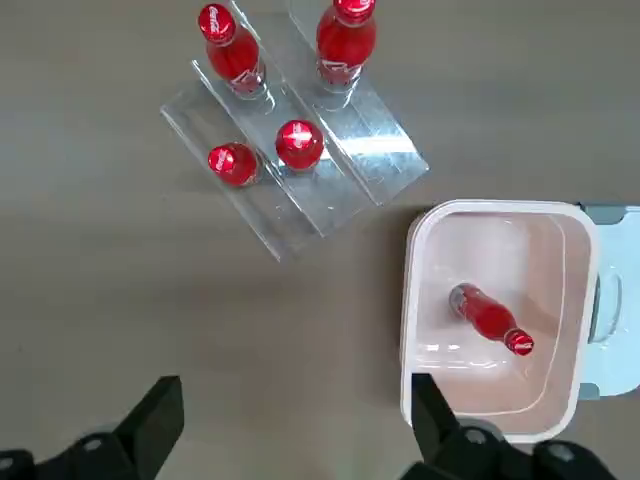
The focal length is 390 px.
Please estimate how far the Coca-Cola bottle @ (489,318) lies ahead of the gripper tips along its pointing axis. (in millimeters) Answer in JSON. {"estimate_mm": 354}
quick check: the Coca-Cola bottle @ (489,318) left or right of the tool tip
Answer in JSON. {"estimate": "right"}
